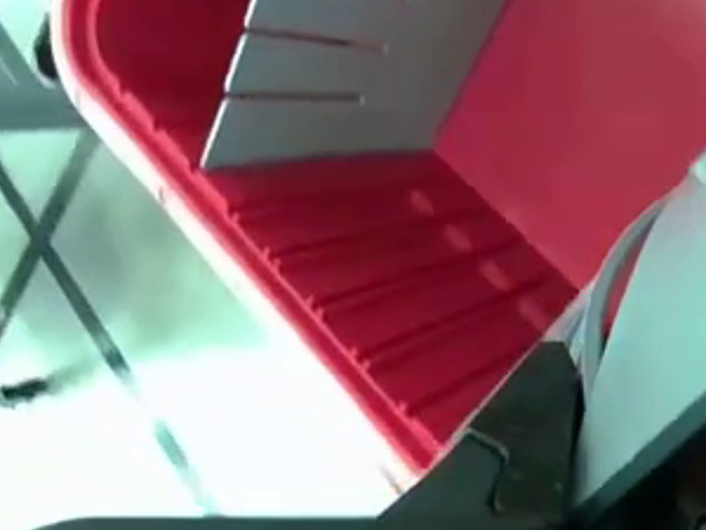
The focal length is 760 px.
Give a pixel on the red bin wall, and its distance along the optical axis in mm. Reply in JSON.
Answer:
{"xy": [297, 302], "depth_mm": 345}

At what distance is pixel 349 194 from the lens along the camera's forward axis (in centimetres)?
42.7

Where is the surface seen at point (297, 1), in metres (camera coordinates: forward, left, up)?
(0.363, 0.024, 0.123)

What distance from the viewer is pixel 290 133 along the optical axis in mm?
411

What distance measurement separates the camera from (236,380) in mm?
1996

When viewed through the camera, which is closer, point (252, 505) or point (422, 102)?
point (422, 102)

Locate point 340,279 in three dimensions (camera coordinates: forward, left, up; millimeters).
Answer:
(365, 4, -6)

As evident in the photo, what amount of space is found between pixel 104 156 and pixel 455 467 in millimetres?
2231

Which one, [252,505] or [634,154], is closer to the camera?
[634,154]

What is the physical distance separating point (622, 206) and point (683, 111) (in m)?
0.067

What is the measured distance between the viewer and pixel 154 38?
411 millimetres

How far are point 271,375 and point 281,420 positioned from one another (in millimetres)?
112

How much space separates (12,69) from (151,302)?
2.432 ft

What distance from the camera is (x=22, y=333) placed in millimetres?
2613

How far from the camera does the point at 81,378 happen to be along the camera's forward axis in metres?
2.446

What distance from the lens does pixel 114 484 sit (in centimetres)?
242.9

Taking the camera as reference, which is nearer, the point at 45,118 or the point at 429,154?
the point at 429,154

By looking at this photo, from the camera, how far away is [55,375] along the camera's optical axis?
8.317 ft
